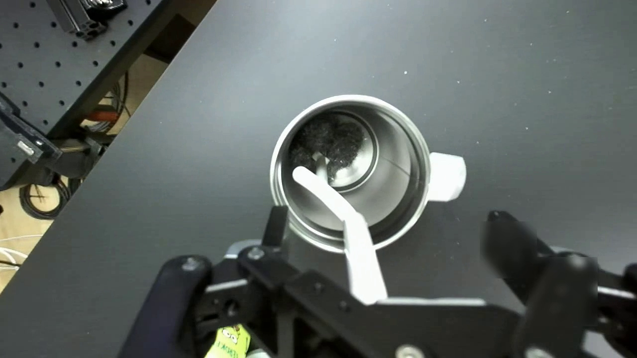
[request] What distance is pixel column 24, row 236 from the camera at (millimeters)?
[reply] 1343 mm
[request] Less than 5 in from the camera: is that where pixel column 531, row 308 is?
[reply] yes
